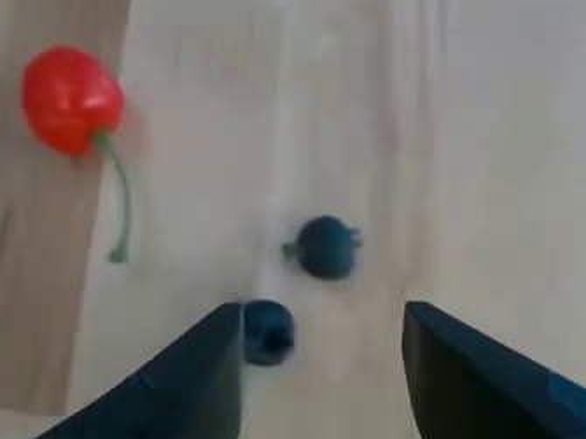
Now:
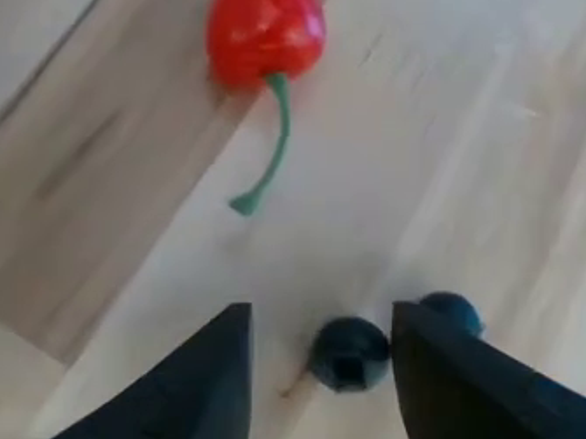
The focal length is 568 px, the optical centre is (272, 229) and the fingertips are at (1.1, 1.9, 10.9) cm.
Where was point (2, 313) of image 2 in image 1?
out of view
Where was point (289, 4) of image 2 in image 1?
[78, 76]
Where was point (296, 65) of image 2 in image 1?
[107, 123]
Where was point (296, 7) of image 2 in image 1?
[84, 77]
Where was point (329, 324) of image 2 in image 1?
[246, 309]
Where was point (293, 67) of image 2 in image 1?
[106, 125]
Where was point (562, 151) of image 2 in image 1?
[372, 56]
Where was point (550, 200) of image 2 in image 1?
[380, 101]
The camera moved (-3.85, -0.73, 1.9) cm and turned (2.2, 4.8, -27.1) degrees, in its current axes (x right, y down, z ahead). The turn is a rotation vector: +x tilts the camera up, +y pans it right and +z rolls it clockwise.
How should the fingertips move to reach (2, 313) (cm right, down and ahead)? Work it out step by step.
In image 1: out of view, so can't triangulate
Depth by eye ~ 11.2 cm
Right of the camera = (x - centre x) * depth / focal length = (2 - 272) * 11.2 / 568 = -5.3 cm
Down from the camera = (y - centre y) * depth / focal length = (313 - 229) * 11.2 / 568 = 1.7 cm
Offset = (right, down, depth) - fingertips = (-5.3, 1.7, 11.2) - (1.1, 1.9, 10.9) = (-6.4, -0.2, 0.3) cm
Between the fingers? no
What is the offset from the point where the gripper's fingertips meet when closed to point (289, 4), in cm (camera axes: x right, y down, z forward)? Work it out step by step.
In image 1: (78, 76)
Lens distortion: small
Corrected for the turn = (78, 76) rotated by (-2.2, -4.8, 27.1) degrees = (116, 11)
Disparity in x = 116 - 289 = -173 px
Pixels from centre = 116 - 272 = -156 px
Depth = (focal length * move right - pixels from centre * move ahead) / disparity = (568 * (-3.85) - (-156) * 1.9) / (-173) = (-2186.8 - (-296.4)) / (-173) = -1890.4 / (-173) = 10.9 cm
Right of the camera = (x - centre x) * depth / focal length = (289 - 272) * 10.9 / 568 = 0.3 cm
Down from the camera = (y - centre y) * depth / focal length = (4 - 229) * 10.9 / 568 = -4.3 cm
Offset = (right, down, depth) - fingertips = (0.3, -4.3, 10.9) - (1.1, 1.9, 10.9) = (-0.8, -6.2, 0.0) cm
Between the fingers? no
